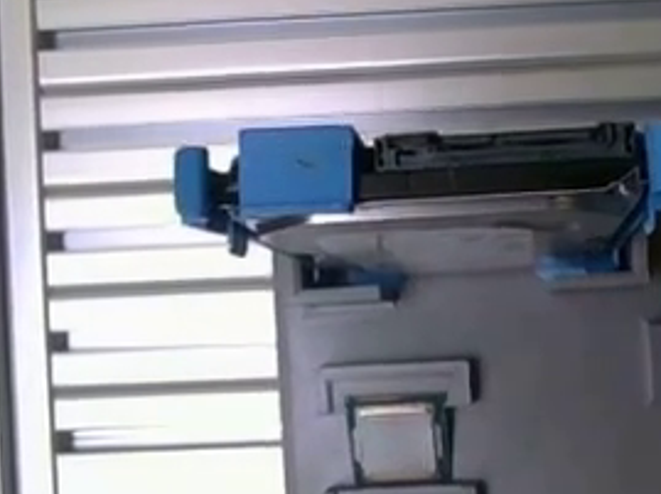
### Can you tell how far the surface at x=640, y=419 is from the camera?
The surface at x=640, y=419 sits about 35.0 cm away.

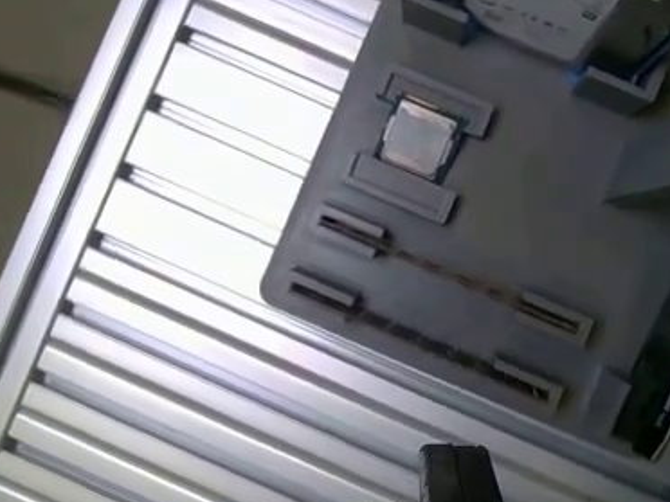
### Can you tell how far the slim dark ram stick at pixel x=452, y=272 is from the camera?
The slim dark ram stick at pixel x=452, y=272 sits about 35.7 cm away.

